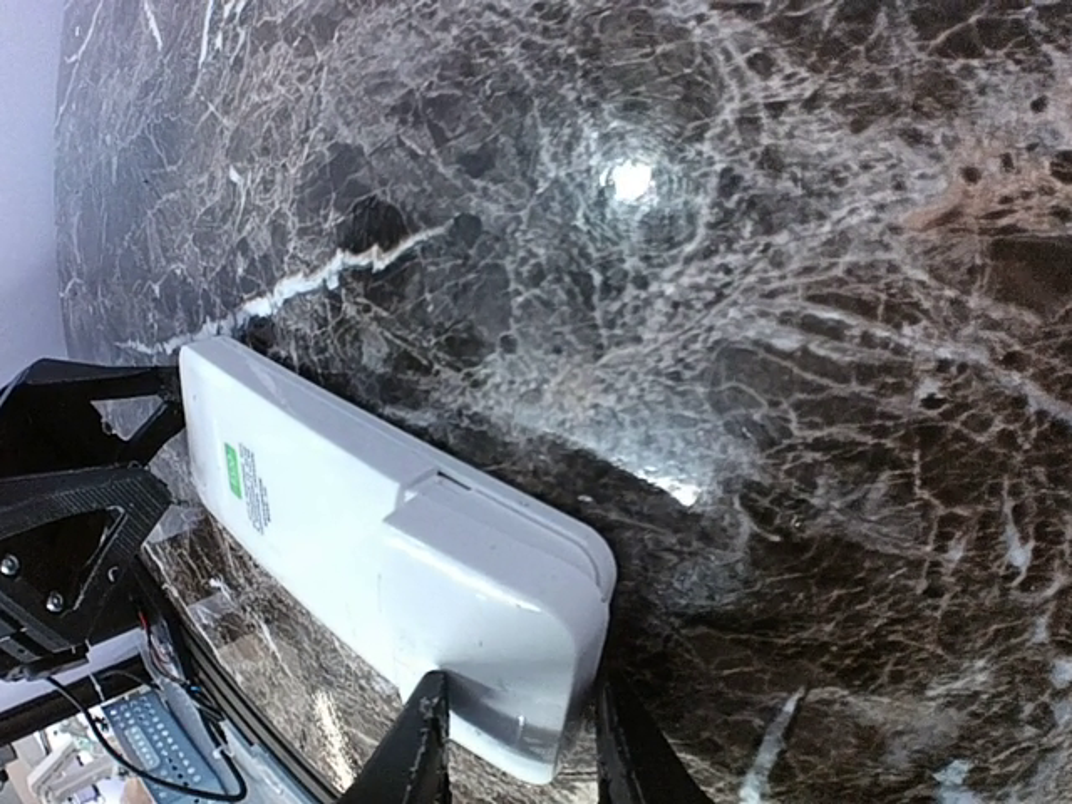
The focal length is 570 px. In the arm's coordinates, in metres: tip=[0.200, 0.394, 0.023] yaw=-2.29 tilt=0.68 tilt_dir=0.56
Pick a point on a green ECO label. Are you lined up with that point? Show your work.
Green ECO label: at (231, 456)
Where the gripper would land if lowered straight down: (522, 694)
Error right in the picture ≈ -0.089 m
Error up in the picture ≈ 0.027 m
Picture right, in the arm's axes = (cos(yaw), sin(yaw)) = (cos(-2.29), sin(-2.29)) = (-0.659, -0.752)
Picture up, in the arm's axes = (-sin(yaw), cos(yaw)) = (0.752, -0.659)
Move = error right × picture right + error up × picture up = -0.089 × (-0.659, -0.752) + 0.027 × (0.752, -0.659) = (0.079, 0.049) m
New position = tip + move = (0.200, 0.394) + (0.079, 0.049) = (0.279, 0.443) m
Distance to move = √(0.079² + 0.049²) = 0.093 m
Lined up (within 0.02 m)? 0.093 ≥ 0.02, so no
